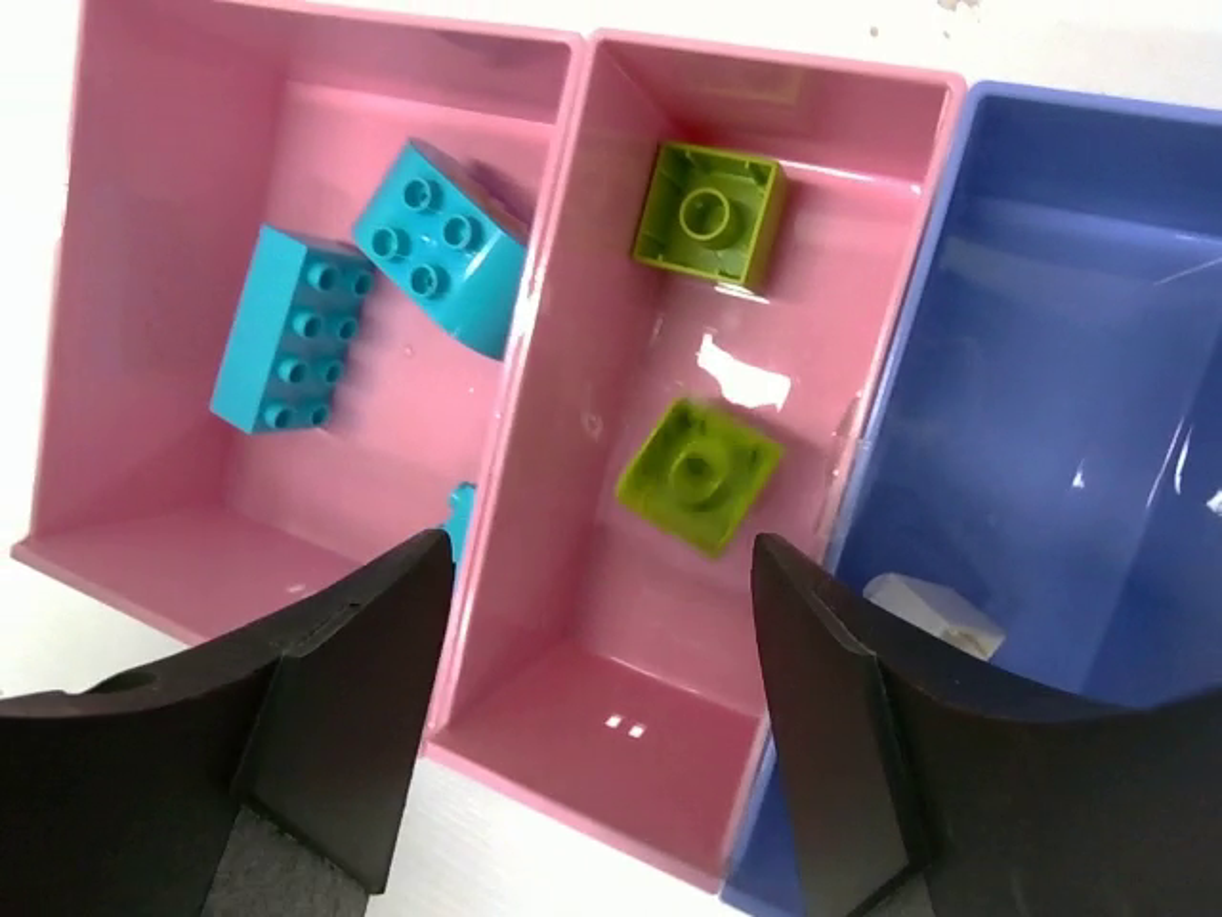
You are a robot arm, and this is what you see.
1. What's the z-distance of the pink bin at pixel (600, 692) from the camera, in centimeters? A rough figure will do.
22 cm
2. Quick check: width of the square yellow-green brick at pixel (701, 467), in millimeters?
33 mm
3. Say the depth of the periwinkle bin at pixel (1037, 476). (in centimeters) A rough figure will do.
19 cm
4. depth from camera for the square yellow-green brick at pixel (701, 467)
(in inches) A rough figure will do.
8 in
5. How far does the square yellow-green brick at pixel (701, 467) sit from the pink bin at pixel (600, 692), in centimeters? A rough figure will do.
7 cm
